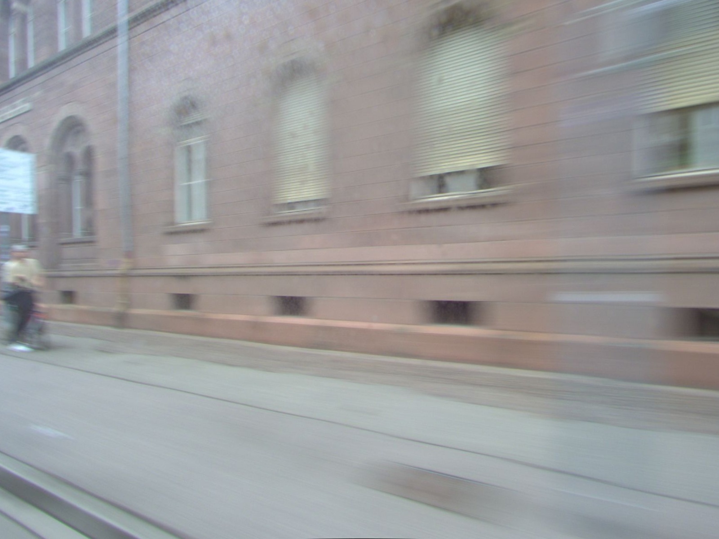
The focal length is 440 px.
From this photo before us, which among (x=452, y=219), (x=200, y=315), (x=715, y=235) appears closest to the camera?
(x=715, y=235)

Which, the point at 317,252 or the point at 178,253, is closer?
the point at 317,252

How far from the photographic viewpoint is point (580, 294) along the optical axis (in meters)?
5.57

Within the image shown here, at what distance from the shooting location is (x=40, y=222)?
1495 centimetres

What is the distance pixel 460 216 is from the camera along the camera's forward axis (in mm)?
6542

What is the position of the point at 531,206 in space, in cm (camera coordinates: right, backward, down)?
(234, -601, -82)

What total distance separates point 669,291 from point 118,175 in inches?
467

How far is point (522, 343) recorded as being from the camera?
5855 millimetres

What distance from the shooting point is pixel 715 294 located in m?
4.86

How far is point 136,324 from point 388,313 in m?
6.88

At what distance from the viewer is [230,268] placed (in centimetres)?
907

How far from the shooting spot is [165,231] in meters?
10.3

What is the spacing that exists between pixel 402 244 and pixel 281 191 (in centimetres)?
304

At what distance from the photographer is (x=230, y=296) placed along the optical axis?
8.98 meters

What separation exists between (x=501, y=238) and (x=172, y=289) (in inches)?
289

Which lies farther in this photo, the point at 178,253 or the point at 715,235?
the point at 178,253

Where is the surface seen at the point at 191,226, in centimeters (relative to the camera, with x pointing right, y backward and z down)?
(-370, -972, -90)

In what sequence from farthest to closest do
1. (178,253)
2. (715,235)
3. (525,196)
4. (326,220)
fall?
(178,253) > (326,220) > (525,196) > (715,235)

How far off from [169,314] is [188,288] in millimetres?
809

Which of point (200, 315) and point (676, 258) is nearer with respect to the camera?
point (676, 258)

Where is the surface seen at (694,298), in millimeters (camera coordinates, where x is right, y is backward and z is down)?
(3765, -4947, 320)

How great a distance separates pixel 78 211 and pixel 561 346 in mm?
14119

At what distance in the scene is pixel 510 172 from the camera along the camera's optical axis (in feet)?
20.3
